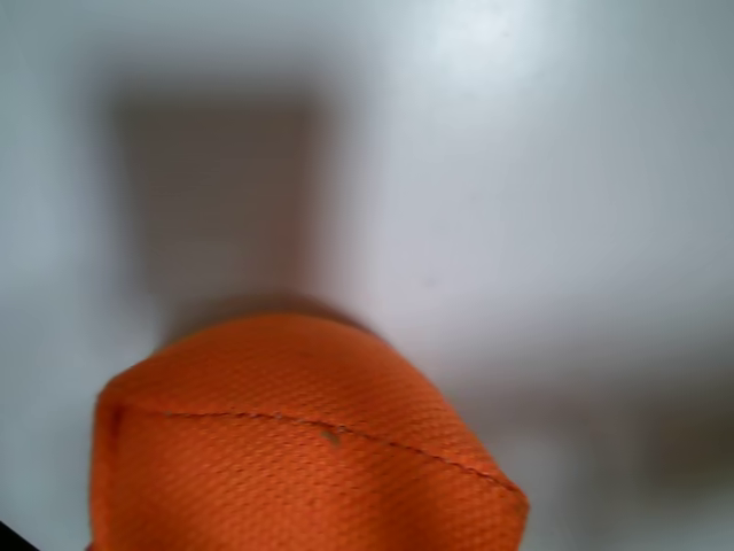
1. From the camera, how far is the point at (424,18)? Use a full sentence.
The range from the camera to the point at (424,18) is 100 millimeters.
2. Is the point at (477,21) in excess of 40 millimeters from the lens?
Yes
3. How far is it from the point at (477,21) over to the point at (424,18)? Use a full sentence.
From the point at (477,21) to the point at (424,18) it is 13 millimeters.
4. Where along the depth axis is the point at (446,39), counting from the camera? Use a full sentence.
The z-distance from the camera to the point at (446,39) is 102 millimeters.
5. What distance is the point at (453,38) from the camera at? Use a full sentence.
The photo places the point at (453,38) at a depth of 101 millimeters.
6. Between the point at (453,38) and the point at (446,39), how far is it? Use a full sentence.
As the crow flies, the point at (446,39) to the point at (453,38) is 2 millimeters.
